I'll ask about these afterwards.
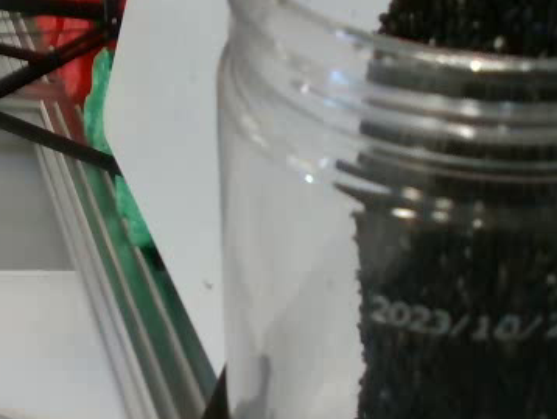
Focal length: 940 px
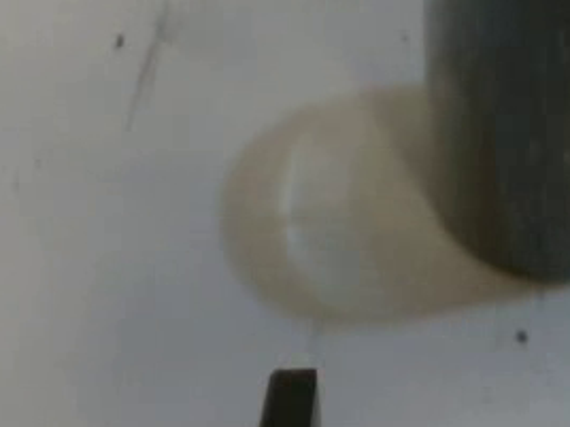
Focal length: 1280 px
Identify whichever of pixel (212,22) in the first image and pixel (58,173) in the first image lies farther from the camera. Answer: Pixel (58,173) in the first image is further.
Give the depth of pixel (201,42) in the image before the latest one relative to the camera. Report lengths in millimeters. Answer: The camera is 693 millimetres from pixel (201,42) in the image before the latest one.
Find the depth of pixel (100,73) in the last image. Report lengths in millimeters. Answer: Close to 367 millimetres.
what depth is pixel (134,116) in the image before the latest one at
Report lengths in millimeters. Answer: 817 millimetres from the camera.
